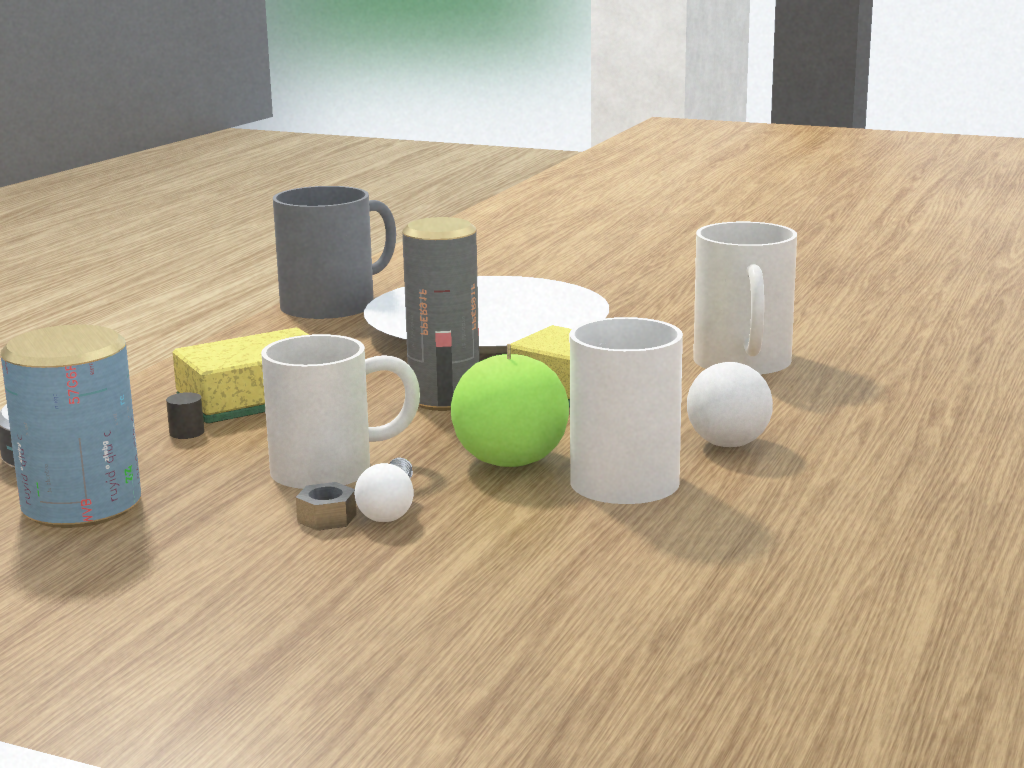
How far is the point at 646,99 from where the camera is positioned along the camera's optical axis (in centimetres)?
383.9

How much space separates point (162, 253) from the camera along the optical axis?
4.59m

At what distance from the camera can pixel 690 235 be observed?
1.64 m

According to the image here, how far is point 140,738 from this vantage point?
29.03 inches

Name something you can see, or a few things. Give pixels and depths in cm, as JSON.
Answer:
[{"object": "nut", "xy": [326, 506], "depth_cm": 95.1}]

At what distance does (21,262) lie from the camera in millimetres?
4522

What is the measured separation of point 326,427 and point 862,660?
1.240 feet

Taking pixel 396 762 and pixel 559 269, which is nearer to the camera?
pixel 396 762

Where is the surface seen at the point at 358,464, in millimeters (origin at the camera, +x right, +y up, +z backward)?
(-100, -52, -1026)

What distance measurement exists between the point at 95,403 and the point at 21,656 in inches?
7.19

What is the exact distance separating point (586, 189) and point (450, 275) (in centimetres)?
76.7

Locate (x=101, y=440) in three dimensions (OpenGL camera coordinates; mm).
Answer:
(-248, -34, -951)

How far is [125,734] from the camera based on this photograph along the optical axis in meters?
0.74

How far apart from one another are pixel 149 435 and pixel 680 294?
0.53 m

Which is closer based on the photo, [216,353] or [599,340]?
[599,340]

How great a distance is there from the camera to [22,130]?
5.56 m

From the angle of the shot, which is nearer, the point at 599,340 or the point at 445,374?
the point at 599,340

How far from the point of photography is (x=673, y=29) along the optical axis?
3.76 metres
